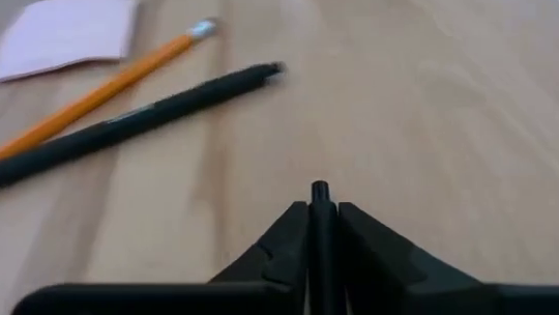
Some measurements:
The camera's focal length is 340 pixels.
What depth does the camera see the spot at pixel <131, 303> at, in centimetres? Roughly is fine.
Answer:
About 4 cm.
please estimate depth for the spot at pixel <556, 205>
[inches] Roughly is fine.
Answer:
About 4 in.
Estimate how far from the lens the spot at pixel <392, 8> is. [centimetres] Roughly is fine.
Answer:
About 20 cm.
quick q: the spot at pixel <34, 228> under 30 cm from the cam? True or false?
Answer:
True.
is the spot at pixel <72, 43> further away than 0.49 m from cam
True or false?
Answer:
False.
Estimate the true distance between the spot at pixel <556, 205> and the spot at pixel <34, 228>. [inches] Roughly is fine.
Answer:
About 7 in.
